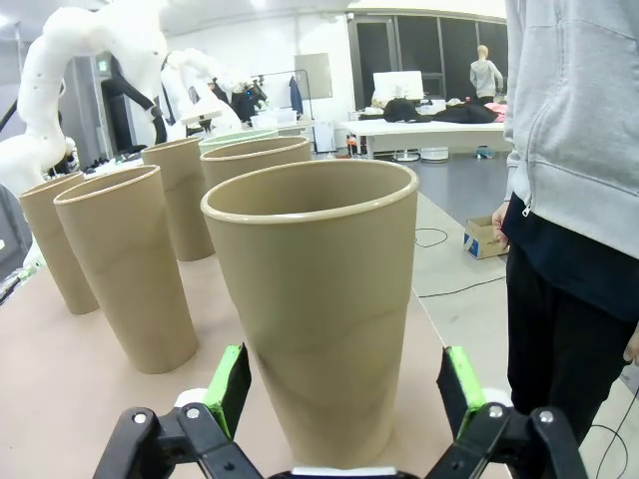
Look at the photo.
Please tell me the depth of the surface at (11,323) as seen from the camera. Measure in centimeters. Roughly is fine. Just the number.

36

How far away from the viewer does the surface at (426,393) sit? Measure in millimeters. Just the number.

230

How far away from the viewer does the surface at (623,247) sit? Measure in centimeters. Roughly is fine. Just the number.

32

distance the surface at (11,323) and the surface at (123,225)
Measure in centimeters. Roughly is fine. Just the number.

36

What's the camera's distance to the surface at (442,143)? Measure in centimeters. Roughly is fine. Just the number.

169

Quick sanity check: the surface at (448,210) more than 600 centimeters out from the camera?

no

